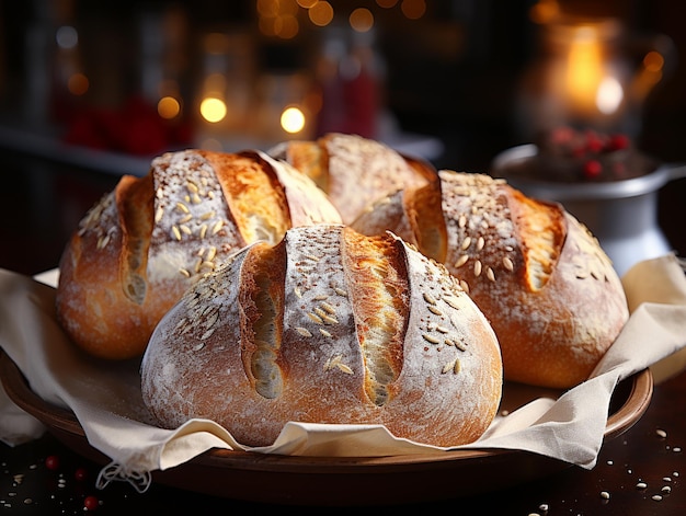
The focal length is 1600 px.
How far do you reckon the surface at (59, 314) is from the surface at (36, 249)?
About 8.4 inches.
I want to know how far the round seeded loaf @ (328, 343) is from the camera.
About 25.8 inches.
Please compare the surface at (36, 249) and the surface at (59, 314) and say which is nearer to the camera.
The surface at (59, 314).
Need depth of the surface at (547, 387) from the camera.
About 28.5 inches.
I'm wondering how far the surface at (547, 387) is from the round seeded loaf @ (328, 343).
About 4.8 inches.
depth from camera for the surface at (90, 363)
About 28.8 inches.
